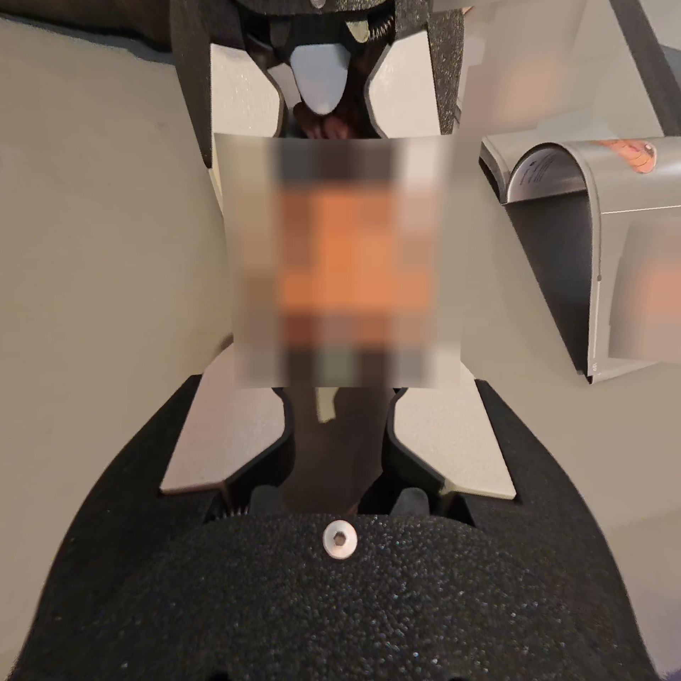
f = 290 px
Which is nearest the camera out of the spot at (x=178, y=42) and the spot at (x=28, y=34)?
Answer: the spot at (x=178, y=42)
Estimate depth: the spot at (x=395, y=26).
Answer: 10.7 centimeters
farther from camera: the spot at (x=55, y=357) than the spot at (x=563, y=159)?
Answer: no
How far into the scene is the spot at (x=435, y=461), counting from the camera?
Answer: 6.8 centimeters
